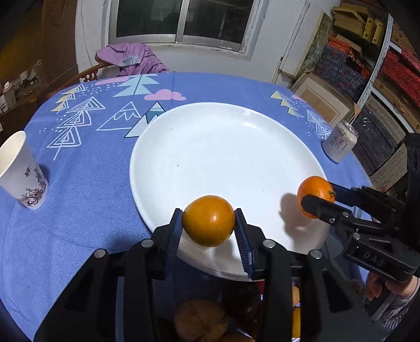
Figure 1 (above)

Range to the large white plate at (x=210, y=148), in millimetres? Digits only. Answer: 221
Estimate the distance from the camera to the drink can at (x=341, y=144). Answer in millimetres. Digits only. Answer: 257
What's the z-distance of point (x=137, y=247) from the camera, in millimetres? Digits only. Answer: 73
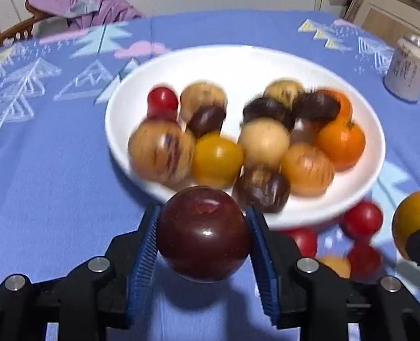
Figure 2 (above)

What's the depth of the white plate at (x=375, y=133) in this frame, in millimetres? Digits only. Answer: 229
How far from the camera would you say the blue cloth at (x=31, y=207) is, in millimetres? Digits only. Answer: 198
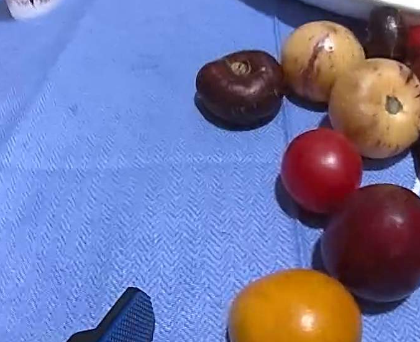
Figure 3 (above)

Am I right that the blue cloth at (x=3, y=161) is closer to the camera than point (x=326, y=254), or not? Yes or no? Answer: no
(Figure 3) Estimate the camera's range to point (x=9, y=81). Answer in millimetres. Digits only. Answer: 211
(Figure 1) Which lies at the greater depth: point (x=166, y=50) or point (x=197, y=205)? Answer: point (x=166, y=50)
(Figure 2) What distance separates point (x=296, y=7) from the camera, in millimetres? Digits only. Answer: 1285
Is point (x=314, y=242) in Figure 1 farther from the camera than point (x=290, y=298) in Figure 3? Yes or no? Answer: yes
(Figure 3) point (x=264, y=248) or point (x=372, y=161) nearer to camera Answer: point (x=264, y=248)
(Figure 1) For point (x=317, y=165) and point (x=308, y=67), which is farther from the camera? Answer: point (x=308, y=67)
